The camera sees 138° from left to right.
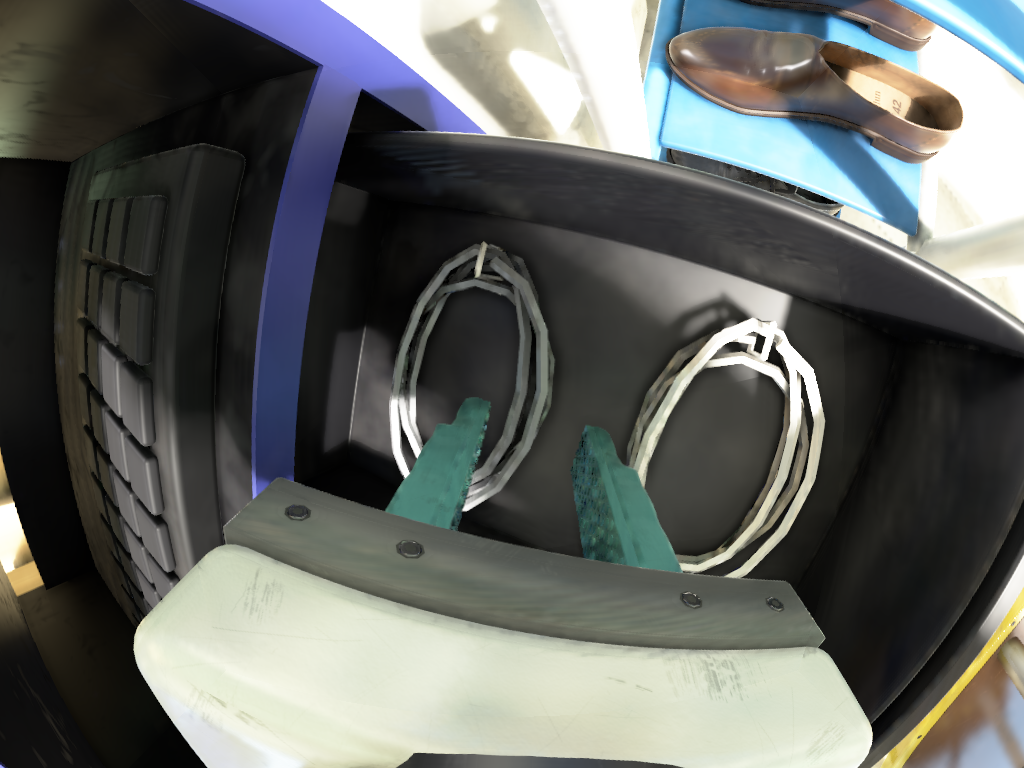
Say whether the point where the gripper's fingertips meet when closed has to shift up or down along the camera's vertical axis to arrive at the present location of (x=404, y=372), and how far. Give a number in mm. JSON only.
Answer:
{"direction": "up", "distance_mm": 30}

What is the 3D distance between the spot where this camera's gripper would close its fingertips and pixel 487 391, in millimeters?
70

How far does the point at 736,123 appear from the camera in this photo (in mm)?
220

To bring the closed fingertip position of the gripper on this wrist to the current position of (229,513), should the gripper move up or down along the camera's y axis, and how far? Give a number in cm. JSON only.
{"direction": "down", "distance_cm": 2.3}

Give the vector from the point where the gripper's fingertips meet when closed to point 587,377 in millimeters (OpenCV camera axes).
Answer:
(32, -27, 42)

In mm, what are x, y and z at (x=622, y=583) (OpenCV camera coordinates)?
(19, 35, 67)

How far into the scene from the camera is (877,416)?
0.561 ft

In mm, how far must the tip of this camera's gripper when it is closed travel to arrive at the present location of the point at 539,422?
37

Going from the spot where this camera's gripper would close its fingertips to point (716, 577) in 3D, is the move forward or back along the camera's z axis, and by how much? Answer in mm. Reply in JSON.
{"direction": "back", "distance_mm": 111}

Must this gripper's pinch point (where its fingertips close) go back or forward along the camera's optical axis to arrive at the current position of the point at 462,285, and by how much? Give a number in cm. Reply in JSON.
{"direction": "forward", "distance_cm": 3.7}

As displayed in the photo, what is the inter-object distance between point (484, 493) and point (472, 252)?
0.127 meters

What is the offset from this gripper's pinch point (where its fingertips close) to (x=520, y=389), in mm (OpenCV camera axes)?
(-4, -21, 28)

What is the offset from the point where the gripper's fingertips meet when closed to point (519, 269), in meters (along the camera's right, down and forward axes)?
(-0.005, -0.083, 0.032)

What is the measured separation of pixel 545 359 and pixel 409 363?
0.312 feet

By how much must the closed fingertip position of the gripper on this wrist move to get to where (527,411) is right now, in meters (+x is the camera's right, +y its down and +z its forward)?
(0.000, -0.009, 0.045)

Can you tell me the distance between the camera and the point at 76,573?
0.883 feet

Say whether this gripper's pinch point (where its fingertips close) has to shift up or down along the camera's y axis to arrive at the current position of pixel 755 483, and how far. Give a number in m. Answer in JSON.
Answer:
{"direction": "down", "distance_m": 0.031}

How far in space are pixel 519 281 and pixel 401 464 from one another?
0.126 m

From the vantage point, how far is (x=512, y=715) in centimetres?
3.8

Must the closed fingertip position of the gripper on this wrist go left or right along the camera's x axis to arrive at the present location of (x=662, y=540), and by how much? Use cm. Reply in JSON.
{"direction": "right", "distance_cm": 3.1}
